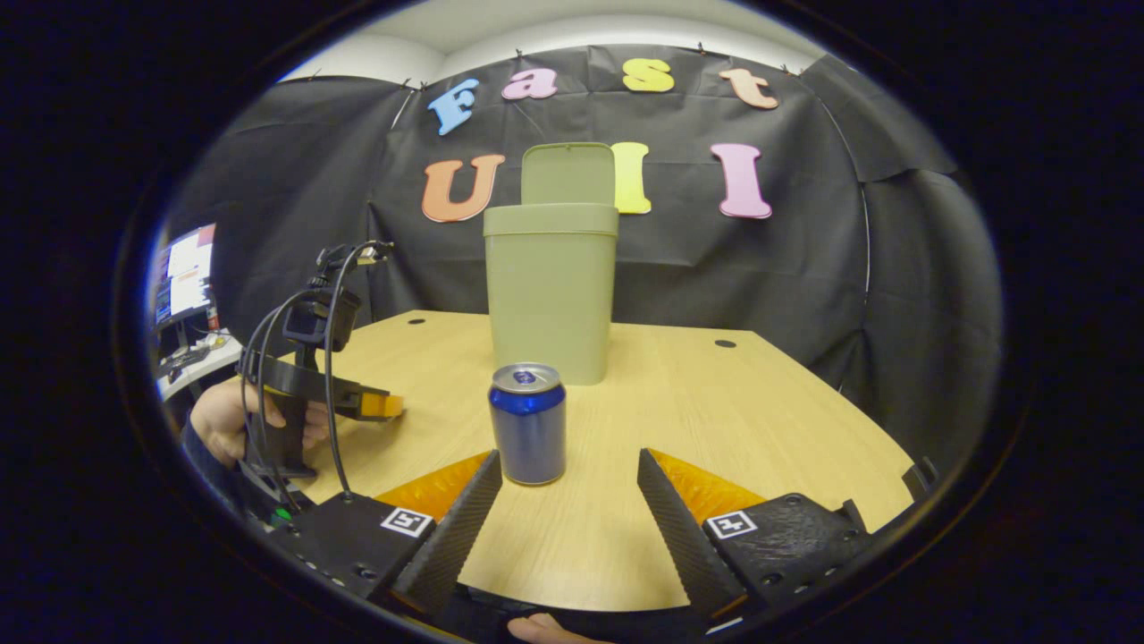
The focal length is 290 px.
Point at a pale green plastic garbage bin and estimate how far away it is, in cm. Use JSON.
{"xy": [550, 240], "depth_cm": 36.8}
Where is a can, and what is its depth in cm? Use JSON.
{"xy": [525, 392], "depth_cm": 20.9}
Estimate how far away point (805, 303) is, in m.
0.655
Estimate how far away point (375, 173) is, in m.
0.784
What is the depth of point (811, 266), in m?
0.616
